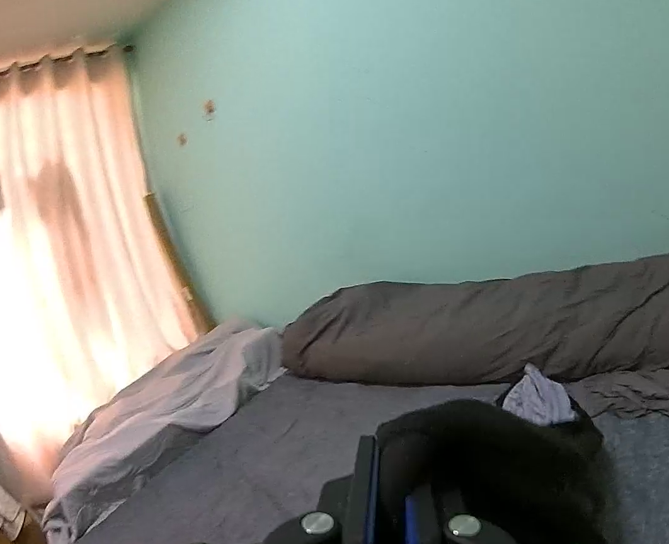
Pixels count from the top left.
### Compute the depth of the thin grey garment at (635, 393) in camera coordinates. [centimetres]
That's 54.0 cm.

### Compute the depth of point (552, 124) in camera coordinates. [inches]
I'd say 35.3 in.

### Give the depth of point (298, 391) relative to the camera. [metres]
1.189 m, roughly.

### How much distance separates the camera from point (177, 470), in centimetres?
94.2 cm or so.

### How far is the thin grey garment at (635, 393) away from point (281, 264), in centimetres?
Close to 137.0 cm.

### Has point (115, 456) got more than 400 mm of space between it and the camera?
yep

